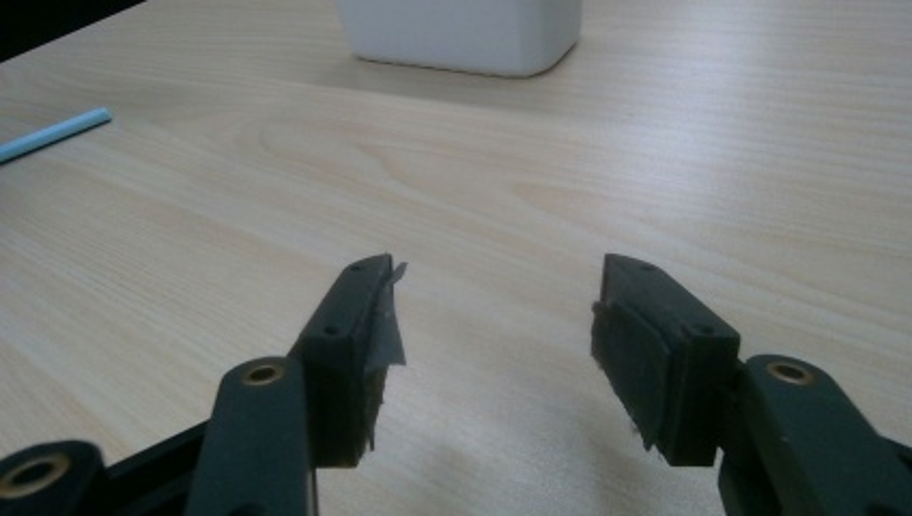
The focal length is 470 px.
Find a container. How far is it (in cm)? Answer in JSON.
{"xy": [463, 37], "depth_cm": 25.0}
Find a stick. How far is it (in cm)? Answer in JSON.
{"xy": [54, 134], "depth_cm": 29.3}
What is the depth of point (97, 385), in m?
0.156
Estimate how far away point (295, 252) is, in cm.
18.6
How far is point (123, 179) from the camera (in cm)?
24.9
